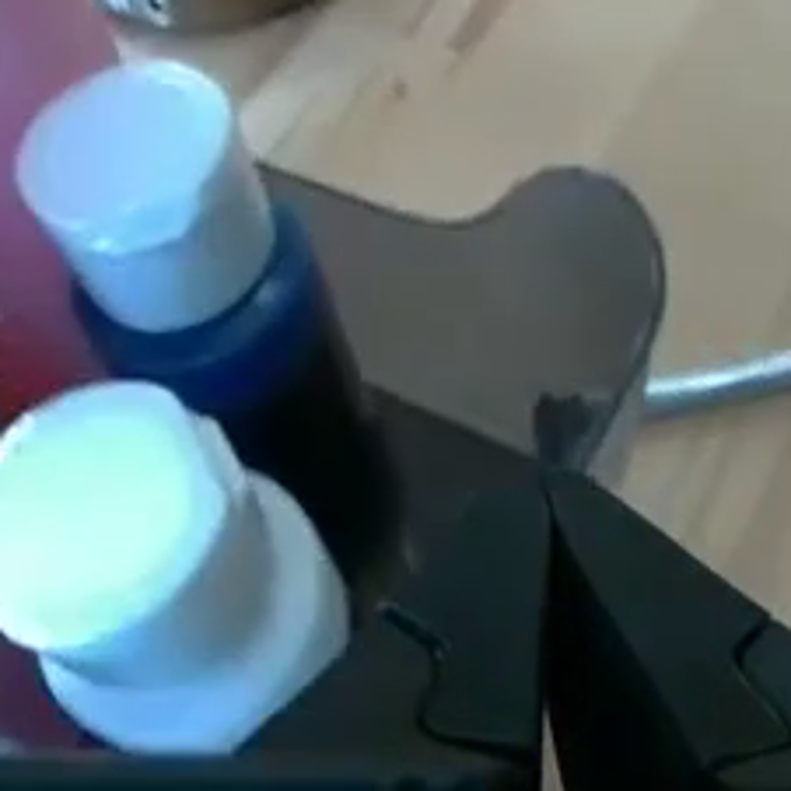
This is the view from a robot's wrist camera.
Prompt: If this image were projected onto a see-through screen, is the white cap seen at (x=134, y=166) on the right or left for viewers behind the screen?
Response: right

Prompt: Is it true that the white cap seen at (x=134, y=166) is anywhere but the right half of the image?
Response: yes

